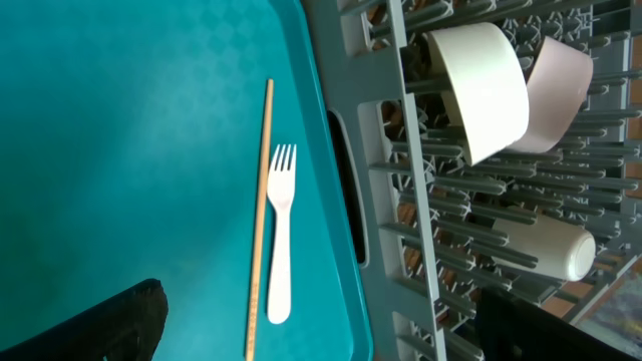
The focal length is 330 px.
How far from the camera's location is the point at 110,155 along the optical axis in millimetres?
217

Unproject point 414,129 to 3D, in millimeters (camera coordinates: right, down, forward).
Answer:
(62, -34, 217)

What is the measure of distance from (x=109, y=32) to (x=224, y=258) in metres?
0.178

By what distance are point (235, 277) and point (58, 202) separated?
13.4cm

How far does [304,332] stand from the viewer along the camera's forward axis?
31.5cm

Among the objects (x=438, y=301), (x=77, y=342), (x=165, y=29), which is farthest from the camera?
(x=438, y=301)

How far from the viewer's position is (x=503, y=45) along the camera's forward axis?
0.769 ft

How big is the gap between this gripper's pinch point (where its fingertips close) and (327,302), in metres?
0.246

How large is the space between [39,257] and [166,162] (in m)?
0.096

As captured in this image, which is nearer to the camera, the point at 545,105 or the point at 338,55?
the point at 338,55

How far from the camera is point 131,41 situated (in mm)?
214

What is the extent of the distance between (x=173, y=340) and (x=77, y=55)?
21.3 cm

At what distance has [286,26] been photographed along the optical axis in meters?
0.261

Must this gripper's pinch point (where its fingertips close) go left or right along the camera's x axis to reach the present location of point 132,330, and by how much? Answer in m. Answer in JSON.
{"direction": "left", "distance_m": 0.046}

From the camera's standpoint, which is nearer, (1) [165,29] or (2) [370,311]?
(1) [165,29]

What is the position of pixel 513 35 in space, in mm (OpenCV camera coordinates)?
(228, -174, 385)

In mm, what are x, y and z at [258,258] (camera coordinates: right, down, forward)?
(-54, 65, 275)

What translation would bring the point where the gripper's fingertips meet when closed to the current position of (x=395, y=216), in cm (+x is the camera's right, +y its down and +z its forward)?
(6.1, -0.5, 17.2)

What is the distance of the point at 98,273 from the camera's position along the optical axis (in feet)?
0.730

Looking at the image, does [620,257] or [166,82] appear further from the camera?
[620,257]

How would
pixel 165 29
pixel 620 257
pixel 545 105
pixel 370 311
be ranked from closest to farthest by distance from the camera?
pixel 165 29 → pixel 545 105 → pixel 370 311 → pixel 620 257

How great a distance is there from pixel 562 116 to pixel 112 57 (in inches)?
14.40

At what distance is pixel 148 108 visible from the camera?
224 mm

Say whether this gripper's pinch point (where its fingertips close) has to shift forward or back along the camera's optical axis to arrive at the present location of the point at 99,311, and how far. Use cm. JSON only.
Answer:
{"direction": "back", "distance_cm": 2.4}

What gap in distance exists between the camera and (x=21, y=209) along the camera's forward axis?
197 millimetres

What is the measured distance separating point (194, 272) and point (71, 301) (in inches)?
3.08

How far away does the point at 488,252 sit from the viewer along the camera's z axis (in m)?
0.375
